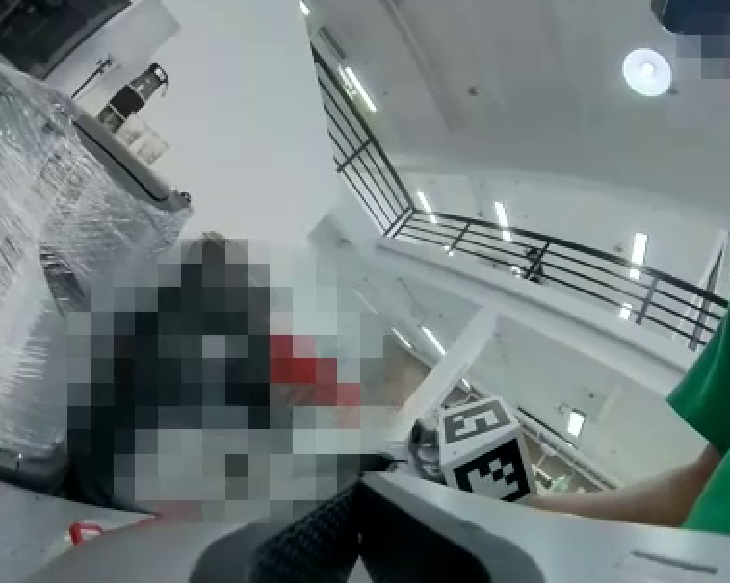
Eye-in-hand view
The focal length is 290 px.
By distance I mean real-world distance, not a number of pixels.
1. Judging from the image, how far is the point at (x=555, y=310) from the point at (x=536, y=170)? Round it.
286 centimeters
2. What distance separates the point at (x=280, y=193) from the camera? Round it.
231 centimeters
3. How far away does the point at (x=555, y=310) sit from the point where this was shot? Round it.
266 centimeters
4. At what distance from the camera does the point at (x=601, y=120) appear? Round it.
333 centimeters
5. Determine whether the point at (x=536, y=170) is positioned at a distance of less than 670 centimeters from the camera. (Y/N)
Y
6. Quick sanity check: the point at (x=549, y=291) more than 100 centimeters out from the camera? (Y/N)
Y
